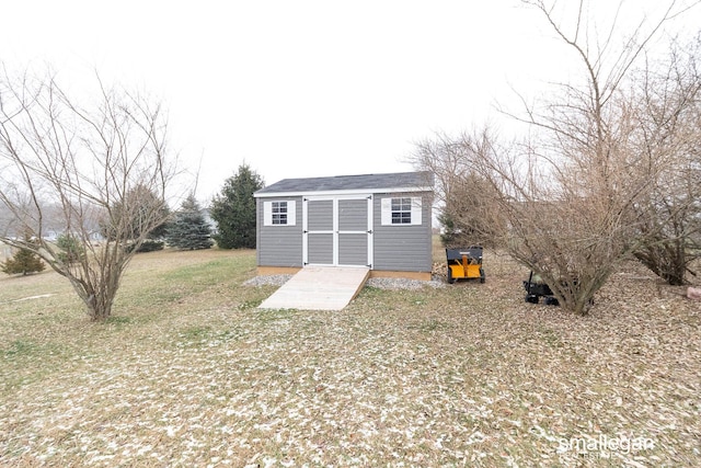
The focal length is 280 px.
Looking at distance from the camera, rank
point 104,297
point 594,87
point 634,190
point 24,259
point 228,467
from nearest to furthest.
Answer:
1. point 228,467
2. point 634,190
3. point 594,87
4. point 104,297
5. point 24,259

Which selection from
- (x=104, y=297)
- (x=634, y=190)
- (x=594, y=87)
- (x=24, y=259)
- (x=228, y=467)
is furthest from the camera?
(x=24, y=259)

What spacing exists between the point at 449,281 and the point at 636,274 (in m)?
4.27

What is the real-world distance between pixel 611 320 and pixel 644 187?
2.08 m

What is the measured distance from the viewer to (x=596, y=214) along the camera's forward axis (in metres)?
3.71

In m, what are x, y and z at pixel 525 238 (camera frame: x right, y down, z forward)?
(2.73, 0.07, 4.39)

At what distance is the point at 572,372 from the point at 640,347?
1230 millimetres

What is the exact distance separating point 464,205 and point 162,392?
5.20 metres

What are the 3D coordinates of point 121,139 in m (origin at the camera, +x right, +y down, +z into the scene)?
(-3.82, -1.57, 4.67)

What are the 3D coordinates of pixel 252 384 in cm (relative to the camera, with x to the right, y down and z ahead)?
(-101, 155, 290)

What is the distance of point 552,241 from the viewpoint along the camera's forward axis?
4203mm

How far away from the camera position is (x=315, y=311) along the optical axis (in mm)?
5531

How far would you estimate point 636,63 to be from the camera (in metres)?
4.25

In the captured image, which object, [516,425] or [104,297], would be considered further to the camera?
[104,297]

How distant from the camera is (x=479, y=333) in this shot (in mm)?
4133

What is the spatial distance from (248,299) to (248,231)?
11.6 meters

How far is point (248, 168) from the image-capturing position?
1730 centimetres

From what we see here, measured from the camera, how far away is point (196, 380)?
2.99 m

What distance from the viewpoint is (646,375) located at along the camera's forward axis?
2811mm

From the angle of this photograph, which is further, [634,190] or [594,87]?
[594,87]

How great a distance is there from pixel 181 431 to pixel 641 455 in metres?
3.32

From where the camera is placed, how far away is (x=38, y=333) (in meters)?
4.65

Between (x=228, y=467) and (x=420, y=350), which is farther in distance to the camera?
(x=420, y=350)
